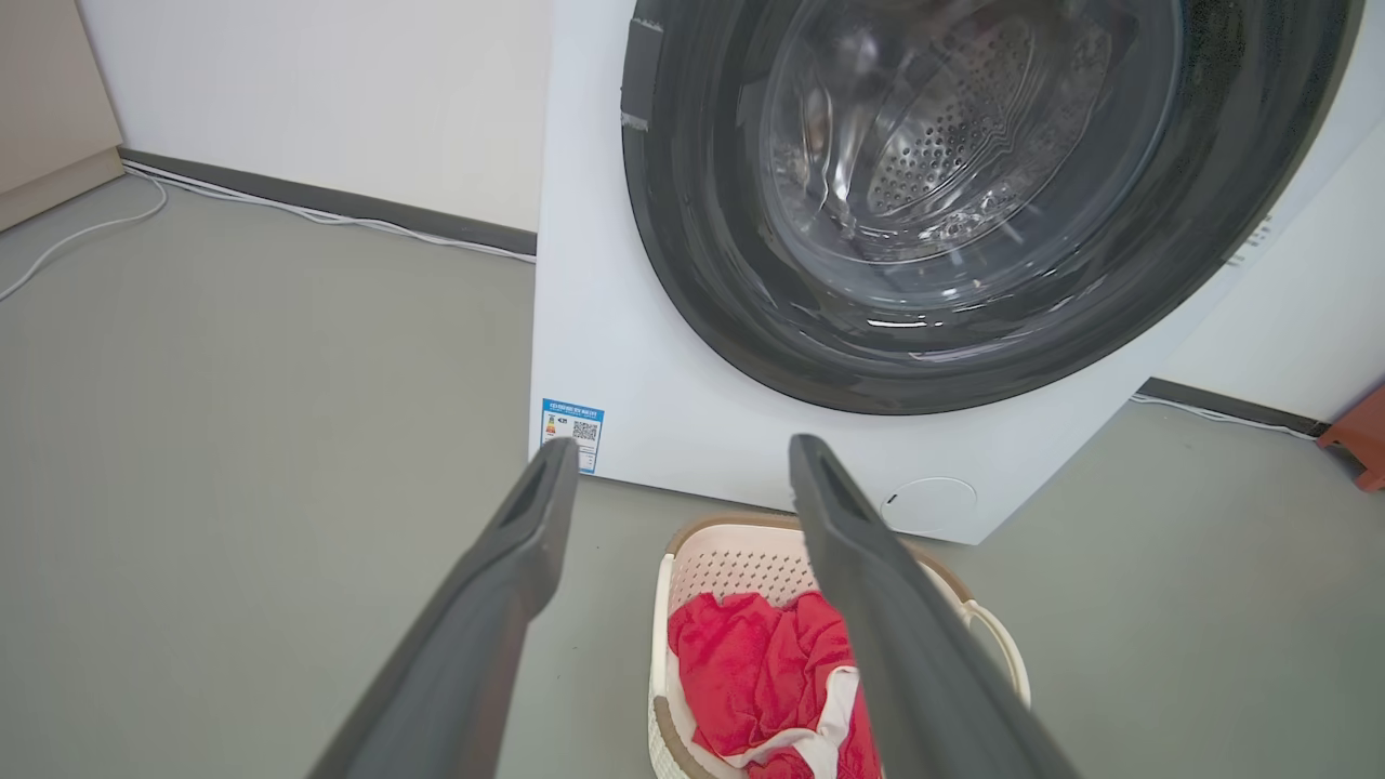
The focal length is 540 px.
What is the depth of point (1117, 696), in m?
0.638
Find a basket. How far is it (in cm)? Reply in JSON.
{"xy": [738, 553], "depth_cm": 54.7}
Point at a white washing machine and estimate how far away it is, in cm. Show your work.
Location: (906, 203)
Opposite edges: (537, 271), (1244, 271)
Apparent size = 1244 − 537 = 707 px
Actual size ≈ 62.3 cm
Distance = focal length × actual size / apparent size = 540 × 62.3 / 707 = 47.6 cm
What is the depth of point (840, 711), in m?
0.451
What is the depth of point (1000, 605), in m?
0.699
